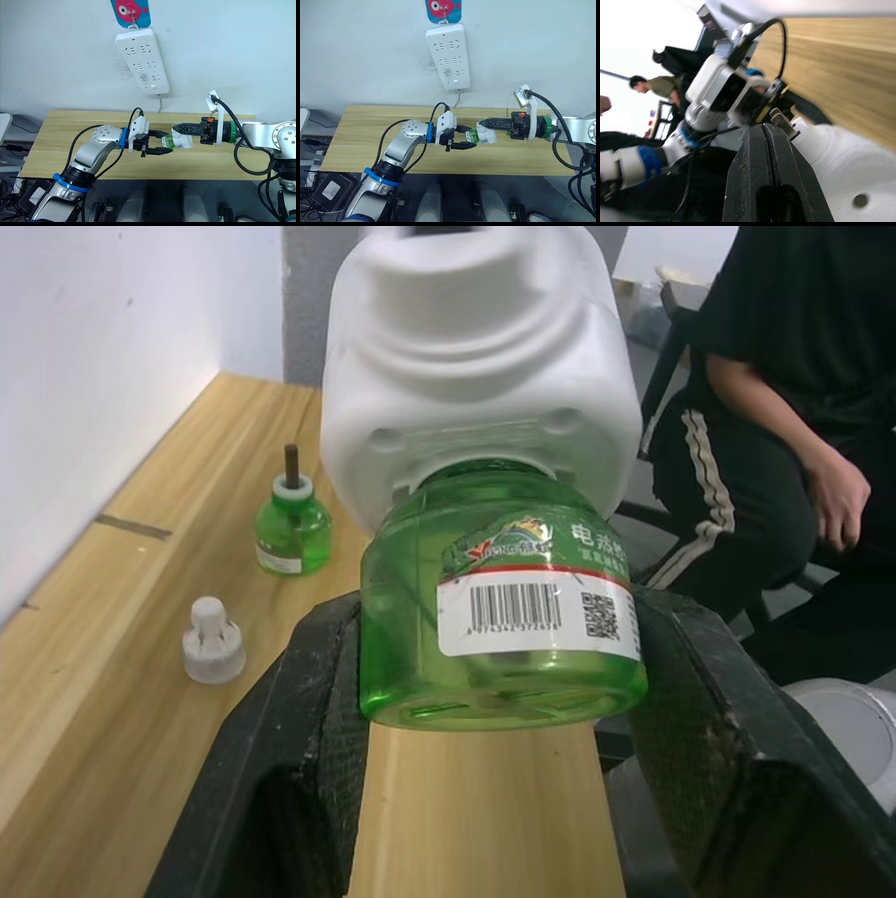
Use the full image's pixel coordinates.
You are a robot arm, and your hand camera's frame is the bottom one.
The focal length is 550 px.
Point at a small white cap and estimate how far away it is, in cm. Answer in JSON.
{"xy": [213, 642], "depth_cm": 23.3}
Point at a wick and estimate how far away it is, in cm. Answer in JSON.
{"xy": [291, 465], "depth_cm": 28.6}
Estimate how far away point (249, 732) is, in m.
0.062
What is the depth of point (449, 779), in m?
0.243
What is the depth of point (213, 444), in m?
0.392
